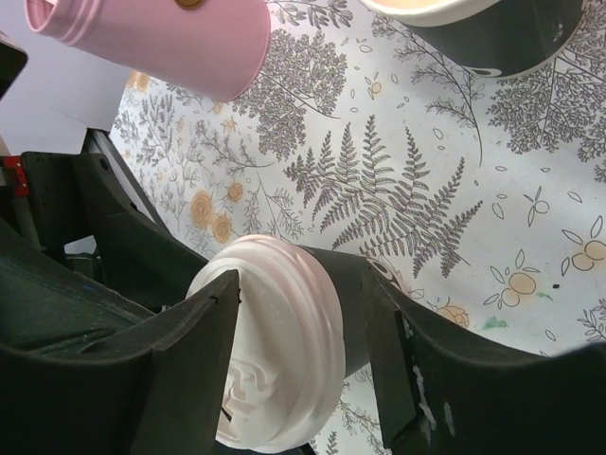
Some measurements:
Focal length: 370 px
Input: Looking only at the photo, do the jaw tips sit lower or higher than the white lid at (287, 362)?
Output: higher
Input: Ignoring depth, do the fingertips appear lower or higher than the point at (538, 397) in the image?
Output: higher
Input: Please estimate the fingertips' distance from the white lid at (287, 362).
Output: 3.2 centimeters
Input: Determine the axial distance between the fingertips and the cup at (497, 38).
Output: 7.7 centimeters
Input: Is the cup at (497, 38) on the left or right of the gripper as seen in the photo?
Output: right
